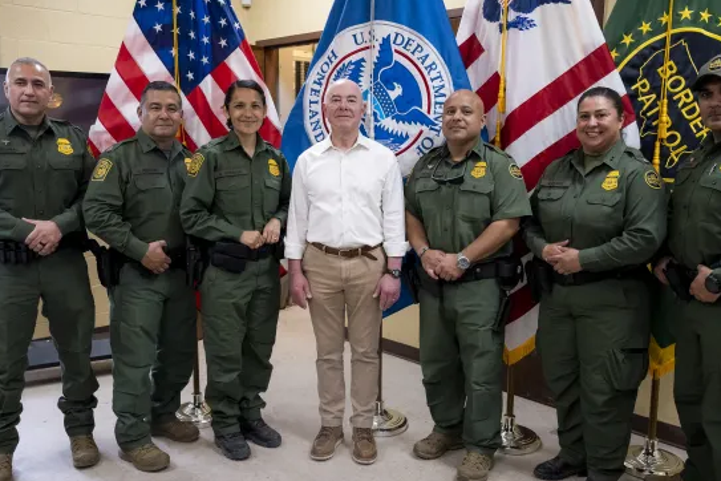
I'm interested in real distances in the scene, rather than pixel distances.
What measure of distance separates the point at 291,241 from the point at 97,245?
847 mm

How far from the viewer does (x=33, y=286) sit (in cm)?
286

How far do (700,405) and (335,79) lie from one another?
2.15m

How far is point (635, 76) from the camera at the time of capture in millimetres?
2904

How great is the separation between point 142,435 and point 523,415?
194 cm

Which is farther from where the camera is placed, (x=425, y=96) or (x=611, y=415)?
(x=425, y=96)

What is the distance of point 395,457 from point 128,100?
2.16m

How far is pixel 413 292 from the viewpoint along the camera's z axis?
3090 mm

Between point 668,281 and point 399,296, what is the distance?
1101 mm

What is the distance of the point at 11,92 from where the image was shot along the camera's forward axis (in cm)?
286

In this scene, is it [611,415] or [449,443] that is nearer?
[611,415]

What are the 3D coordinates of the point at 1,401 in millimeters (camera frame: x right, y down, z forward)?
(-1479, 666, 2858)

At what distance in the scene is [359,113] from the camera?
2.95 metres

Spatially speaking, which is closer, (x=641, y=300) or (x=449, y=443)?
(x=641, y=300)

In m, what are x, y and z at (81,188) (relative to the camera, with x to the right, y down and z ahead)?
(-1.21, -0.23, 3.04)

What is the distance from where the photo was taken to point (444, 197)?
9.39 feet

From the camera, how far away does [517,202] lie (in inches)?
108

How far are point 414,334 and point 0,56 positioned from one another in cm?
316

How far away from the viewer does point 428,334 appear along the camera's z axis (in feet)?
9.76

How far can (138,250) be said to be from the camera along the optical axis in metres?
2.88

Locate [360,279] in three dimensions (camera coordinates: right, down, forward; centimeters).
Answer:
(0, 17, 296)
